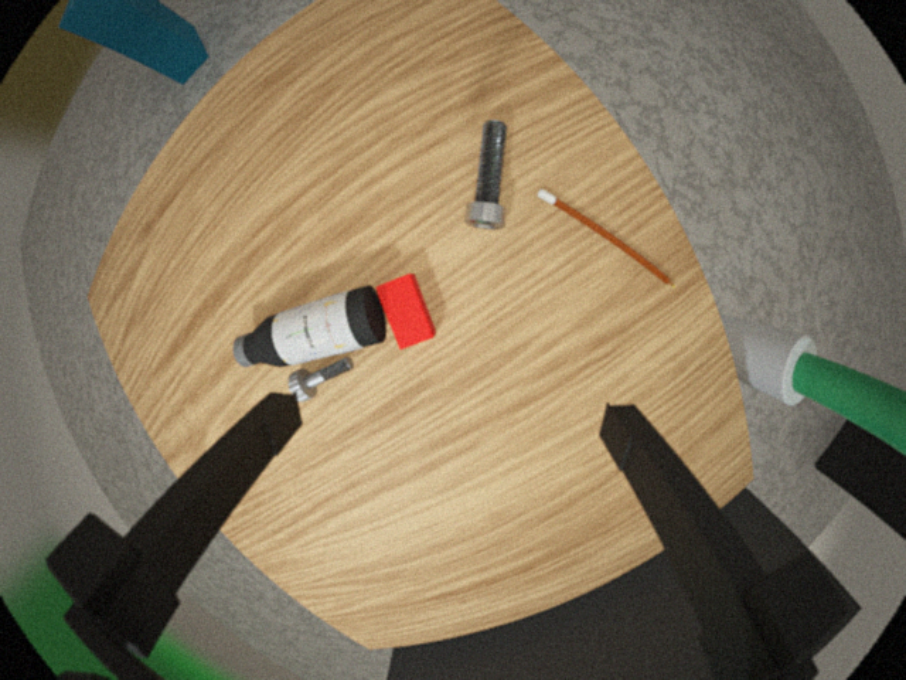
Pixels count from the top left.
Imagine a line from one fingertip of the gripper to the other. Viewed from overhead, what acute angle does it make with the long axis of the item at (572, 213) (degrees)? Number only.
27
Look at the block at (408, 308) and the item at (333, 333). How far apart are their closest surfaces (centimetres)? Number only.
0.5
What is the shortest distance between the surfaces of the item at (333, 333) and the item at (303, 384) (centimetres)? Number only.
0.7
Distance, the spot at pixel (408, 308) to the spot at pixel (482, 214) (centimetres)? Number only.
8.7
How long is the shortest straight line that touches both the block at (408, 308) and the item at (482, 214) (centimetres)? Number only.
5.6
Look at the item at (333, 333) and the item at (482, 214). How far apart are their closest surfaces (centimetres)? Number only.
8.6
